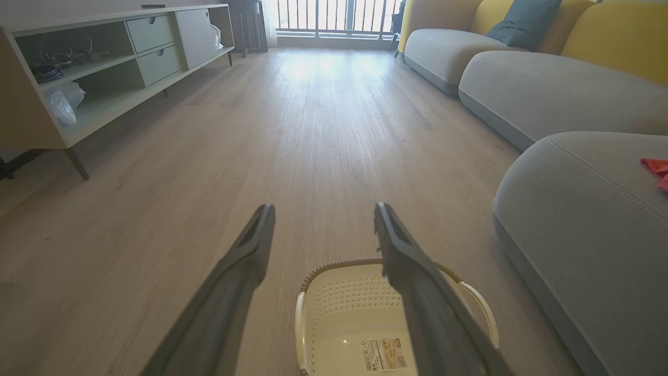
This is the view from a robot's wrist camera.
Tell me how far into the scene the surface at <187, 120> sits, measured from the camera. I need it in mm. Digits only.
1351
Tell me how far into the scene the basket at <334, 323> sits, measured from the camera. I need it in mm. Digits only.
518
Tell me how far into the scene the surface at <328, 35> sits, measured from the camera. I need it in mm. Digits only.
3243
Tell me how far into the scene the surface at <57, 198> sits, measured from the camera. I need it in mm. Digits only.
824
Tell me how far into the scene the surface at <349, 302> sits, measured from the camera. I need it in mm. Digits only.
530
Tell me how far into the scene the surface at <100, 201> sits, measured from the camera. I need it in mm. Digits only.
816
